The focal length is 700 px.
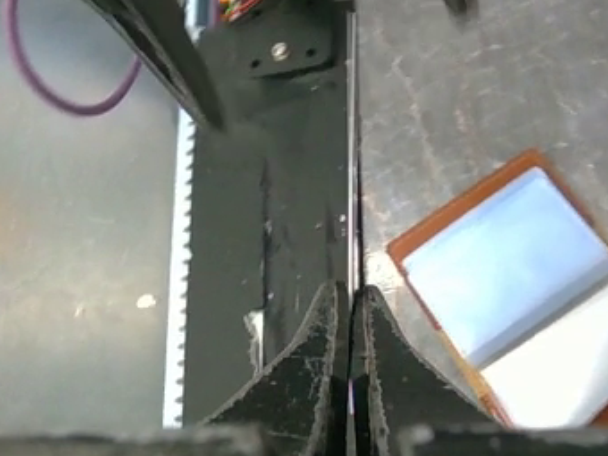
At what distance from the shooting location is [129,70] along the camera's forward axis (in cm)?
52.4

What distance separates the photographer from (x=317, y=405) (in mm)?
85

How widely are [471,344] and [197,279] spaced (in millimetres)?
180

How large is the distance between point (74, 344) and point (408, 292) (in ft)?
0.75

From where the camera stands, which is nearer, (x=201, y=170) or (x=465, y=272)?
(x=465, y=272)

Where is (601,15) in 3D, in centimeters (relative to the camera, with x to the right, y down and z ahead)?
(17.6, -12.6, 39.9)

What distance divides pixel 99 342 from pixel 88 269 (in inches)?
2.06

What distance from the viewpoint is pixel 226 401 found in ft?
1.38

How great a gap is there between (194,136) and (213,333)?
13.8cm

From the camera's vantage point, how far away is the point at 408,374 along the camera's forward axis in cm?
9.5

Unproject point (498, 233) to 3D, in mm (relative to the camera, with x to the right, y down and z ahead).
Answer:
(107, 3, 378)

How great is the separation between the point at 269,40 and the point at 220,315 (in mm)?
188

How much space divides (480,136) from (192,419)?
0.790 ft

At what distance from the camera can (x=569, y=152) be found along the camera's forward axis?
0.38 metres

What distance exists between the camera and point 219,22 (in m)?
0.51

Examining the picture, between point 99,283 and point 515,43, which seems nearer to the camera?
point 515,43

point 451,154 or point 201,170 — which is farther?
point 201,170

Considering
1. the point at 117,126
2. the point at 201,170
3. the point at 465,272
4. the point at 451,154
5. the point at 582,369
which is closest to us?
the point at 582,369

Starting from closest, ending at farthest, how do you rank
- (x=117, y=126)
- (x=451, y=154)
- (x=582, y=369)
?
(x=582, y=369) < (x=451, y=154) < (x=117, y=126)

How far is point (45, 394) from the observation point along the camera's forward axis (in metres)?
0.47

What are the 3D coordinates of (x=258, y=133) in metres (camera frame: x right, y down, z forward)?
(-0.029, -0.063, 0.466)

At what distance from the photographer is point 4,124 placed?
1.845ft

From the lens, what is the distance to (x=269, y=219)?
0.45 m
